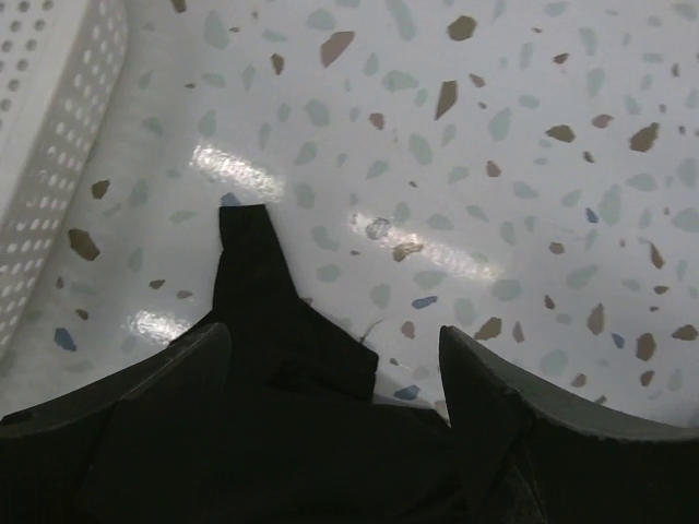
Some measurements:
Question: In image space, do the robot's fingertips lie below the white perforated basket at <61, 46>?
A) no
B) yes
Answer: B

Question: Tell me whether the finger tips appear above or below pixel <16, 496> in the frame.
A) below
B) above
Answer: B

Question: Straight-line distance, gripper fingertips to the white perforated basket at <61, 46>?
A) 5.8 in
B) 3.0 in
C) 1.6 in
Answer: A

